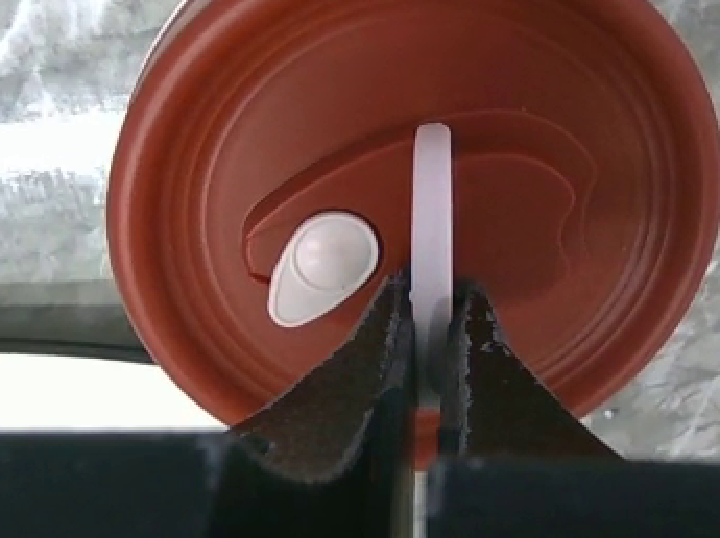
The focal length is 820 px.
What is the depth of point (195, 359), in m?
0.150
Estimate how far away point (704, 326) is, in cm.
28.9
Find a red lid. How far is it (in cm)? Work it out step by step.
Pixel: (378, 19)
Opposite edges: (113, 165), (718, 147)
Apparent size = √((718 - 113)² + (165 - 147)²) = 605 px
True size ≈ 10.5 cm
Depth = focal length × true size / apparent size = 820 × 10.5 / 605 = 14.2 cm
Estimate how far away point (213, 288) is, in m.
0.147
